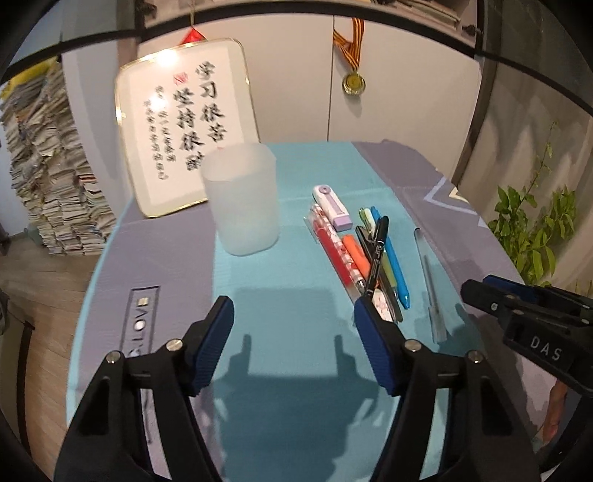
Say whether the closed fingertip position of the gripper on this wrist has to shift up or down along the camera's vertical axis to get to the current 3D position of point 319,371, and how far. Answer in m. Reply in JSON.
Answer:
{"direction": "down", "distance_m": 0.067}

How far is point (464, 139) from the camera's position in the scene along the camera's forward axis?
61.7 centimetres

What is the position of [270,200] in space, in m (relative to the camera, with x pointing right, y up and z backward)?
(-0.026, 0.038, -0.206)

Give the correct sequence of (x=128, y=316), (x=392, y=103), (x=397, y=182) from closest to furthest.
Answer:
(x=128, y=316), (x=397, y=182), (x=392, y=103)

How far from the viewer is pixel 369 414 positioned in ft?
0.426

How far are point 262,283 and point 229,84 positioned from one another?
0.270m

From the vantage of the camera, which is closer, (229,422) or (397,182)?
(229,422)

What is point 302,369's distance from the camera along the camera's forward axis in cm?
15.9

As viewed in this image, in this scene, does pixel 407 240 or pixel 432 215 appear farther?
pixel 432 215

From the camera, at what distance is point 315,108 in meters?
0.545

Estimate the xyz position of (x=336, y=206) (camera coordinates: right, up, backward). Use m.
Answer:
(0.047, 0.043, -0.272)

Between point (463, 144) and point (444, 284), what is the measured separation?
0.754 m

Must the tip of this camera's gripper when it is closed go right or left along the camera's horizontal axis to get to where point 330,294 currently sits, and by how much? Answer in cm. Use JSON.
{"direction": "right", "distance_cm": 3.0}

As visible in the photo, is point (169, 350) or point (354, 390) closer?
point (169, 350)

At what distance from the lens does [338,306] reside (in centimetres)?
19.8

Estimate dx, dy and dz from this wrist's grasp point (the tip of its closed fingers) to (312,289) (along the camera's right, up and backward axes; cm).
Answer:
(1.5, -1.0, -8.1)

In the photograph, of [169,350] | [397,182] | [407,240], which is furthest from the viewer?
[397,182]

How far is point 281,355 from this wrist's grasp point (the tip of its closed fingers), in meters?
0.069

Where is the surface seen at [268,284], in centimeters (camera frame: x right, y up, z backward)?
(-2.8, -4.1, -21.5)

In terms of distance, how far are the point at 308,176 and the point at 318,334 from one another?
0.243 m

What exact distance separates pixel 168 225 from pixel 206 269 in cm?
10.2

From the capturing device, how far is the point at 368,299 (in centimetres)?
11.0

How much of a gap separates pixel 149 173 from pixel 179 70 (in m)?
0.154

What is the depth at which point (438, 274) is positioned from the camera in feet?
0.719

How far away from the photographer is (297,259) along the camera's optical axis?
23.5cm

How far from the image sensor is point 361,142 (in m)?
0.446

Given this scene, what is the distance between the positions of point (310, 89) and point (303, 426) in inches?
25.91
